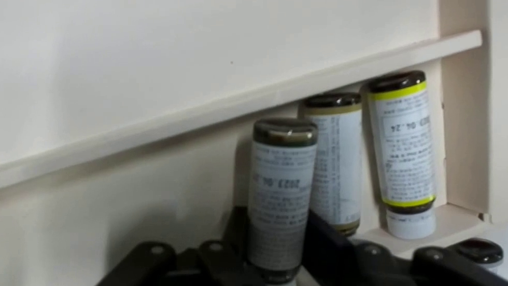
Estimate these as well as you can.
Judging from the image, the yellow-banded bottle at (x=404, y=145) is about 79 millimeters long.
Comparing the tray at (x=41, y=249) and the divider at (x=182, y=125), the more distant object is the tray.
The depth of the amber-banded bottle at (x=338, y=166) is 164 millimeters.
